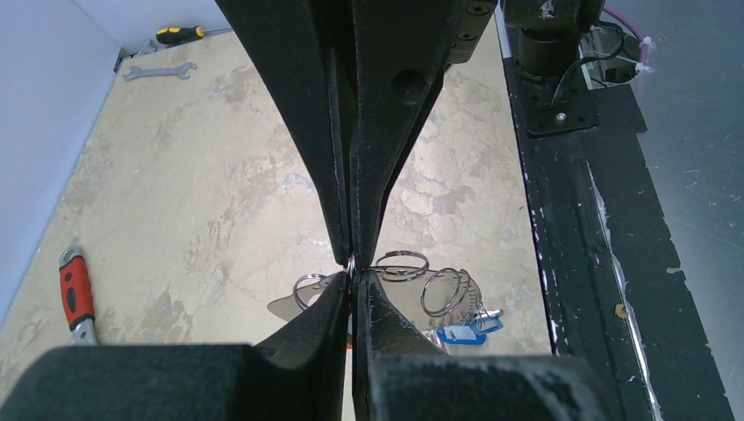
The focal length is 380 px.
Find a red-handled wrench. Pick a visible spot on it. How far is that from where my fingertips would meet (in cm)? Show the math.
Where the fingertips would meet: at (357, 275), depth ≈ 14.8 cm
Red-handled wrench: at (73, 271), depth ≈ 50.9 cm
Forward = object depth − fingertip depth = 50.9 − 14.8 = 36.1 cm
Right of the fingertips ≈ -40.8 cm
Down from the fingertips ≈ 5.4 cm
Straight-line distance = √(forward² + right² + down²) = √(36.1² + (-40.8)² + 5.4²) = 54.7 cm
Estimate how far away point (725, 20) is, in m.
0.407
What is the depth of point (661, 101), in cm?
38.8
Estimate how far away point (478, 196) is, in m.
0.407
